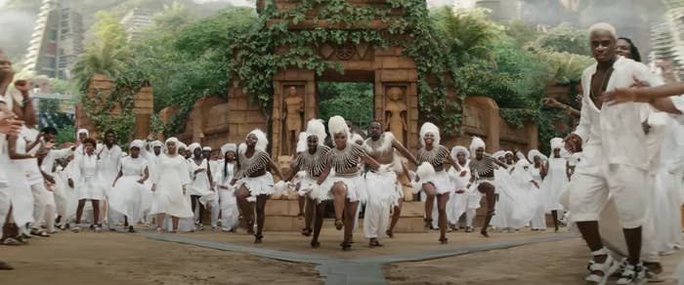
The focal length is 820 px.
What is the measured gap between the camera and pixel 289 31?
22172 millimetres

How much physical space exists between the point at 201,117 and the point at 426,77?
8.85 meters

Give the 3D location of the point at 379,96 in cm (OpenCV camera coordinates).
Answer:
(100, -124, 2192)

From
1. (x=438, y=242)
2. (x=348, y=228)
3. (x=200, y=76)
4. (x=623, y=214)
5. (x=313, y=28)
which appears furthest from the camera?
(x=200, y=76)

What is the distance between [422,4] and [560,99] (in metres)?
20.7

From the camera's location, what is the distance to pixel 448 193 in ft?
46.9

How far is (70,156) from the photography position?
642 inches

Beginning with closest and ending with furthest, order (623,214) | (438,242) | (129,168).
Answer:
(623,214) < (438,242) < (129,168)

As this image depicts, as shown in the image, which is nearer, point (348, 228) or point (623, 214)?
point (623, 214)

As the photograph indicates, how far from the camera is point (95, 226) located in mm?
15945

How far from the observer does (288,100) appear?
71.8ft

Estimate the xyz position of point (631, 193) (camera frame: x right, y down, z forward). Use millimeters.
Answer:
(2328, 412, 6605)

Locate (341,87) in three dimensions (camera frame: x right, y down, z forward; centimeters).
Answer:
(-2, -269, 4006)

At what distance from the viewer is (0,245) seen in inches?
420

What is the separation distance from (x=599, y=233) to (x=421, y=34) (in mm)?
15726

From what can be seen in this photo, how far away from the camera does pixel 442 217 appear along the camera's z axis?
13453 mm

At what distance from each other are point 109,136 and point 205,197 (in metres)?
3.28

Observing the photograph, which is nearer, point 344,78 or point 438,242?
point 438,242

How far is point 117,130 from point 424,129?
29223 mm

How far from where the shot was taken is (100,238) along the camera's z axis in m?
13.1

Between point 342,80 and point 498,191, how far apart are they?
6.16 meters

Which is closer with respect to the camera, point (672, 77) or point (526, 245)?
point (526, 245)

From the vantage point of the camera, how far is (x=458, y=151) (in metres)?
17.5
